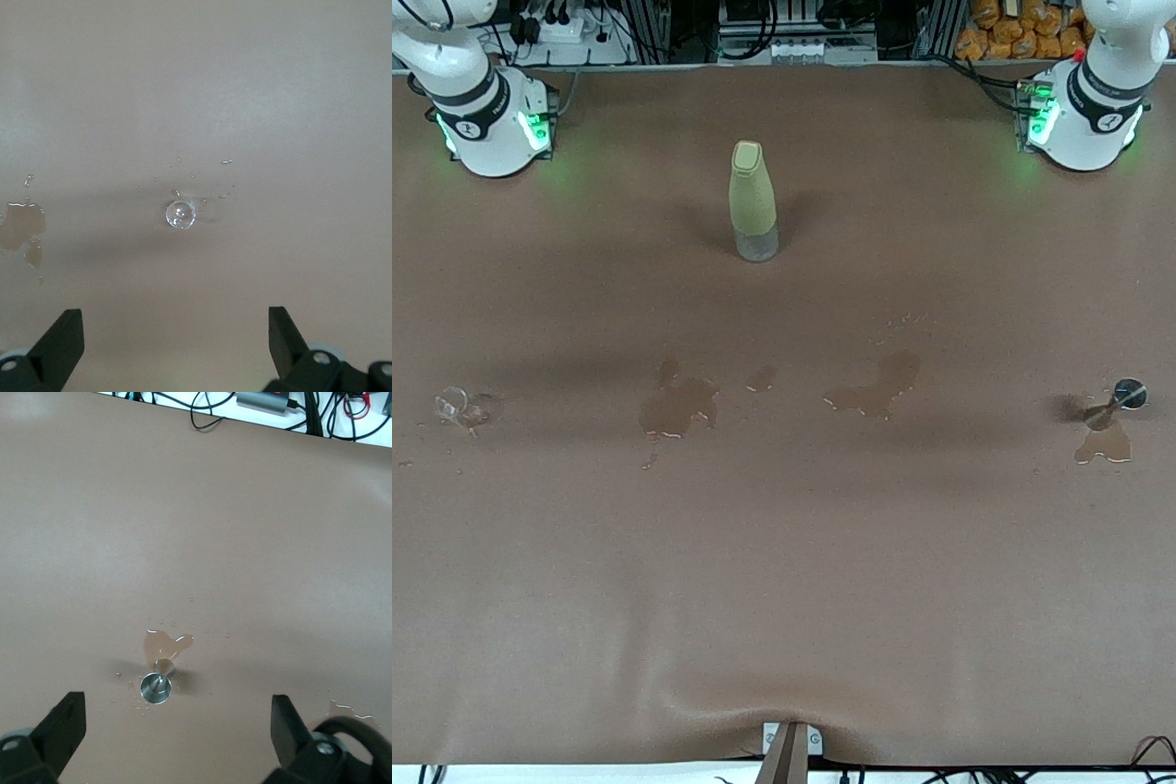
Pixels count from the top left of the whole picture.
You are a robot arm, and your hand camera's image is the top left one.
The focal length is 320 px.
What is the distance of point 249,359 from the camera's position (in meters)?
0.661

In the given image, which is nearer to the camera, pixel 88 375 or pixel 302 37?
pixel 302 37

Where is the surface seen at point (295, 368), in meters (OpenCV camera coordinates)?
(0.033, 0.058, 0.104)

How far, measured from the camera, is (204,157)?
597 mm

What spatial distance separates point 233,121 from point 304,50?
17.7 centimetres

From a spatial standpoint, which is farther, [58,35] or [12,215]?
[12,215]

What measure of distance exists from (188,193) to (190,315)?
25.4cm

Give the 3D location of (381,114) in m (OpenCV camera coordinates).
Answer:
(0.339, -0.150, 0.572)

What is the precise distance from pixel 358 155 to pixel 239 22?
0.324 meters

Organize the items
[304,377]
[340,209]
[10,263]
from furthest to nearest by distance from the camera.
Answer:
[10,263], [340,209], [304,377]

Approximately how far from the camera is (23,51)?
1.889 feet

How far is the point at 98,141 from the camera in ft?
1.964

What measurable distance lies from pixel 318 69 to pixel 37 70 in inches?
20.19

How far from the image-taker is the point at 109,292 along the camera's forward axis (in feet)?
2.124

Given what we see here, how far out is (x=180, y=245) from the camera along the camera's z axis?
62.6 centimetres

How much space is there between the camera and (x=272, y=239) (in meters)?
0.617

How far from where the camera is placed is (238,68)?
1.867 ft
